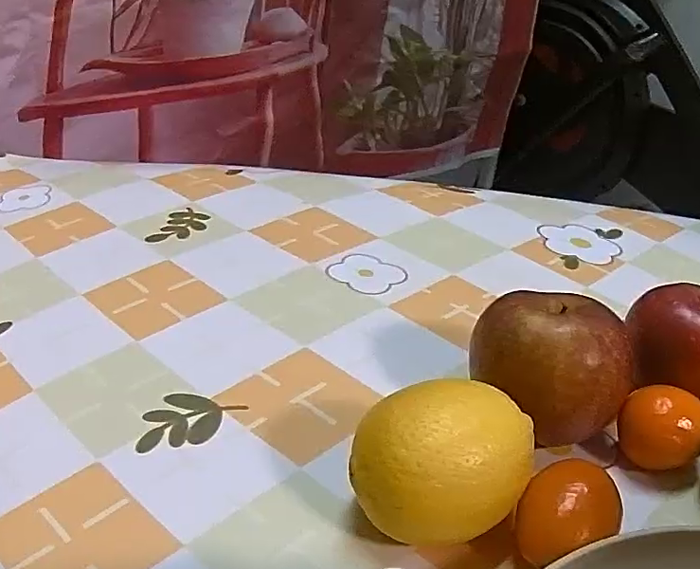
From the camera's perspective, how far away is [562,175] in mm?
1454

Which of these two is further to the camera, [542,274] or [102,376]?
[542,274]

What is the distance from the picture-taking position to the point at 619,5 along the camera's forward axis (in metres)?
1.261

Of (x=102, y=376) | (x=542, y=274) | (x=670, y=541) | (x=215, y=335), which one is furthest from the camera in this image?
(x=542, y=274)

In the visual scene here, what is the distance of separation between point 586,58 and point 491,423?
127.4 cm

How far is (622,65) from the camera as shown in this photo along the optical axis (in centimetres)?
125.9

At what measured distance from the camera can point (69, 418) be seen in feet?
0.906

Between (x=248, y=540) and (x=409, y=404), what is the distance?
74 millimetres

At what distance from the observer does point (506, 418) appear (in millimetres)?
225

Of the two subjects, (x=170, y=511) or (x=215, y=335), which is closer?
(x=170, y=511)

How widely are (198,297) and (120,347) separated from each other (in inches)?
2.13

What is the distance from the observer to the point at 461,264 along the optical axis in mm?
411

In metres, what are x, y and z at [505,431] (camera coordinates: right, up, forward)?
(0.050, -0.047, 0.222)

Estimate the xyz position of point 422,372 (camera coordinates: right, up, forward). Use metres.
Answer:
(0.033, -0.040, 0.319)

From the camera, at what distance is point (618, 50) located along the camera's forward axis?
1259mm

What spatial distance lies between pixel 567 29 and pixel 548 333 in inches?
49.38

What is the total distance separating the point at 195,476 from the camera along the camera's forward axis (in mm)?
255

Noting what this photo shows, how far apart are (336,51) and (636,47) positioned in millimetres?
601

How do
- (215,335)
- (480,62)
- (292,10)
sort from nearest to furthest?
(215,335)
(292,10)
(480,62)

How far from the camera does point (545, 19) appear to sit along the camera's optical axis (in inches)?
53.45

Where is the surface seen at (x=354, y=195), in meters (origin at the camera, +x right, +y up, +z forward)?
(0.002, 0.060, 0.481)

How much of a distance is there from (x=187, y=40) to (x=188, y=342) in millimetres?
628

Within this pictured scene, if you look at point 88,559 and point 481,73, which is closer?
point 88,559
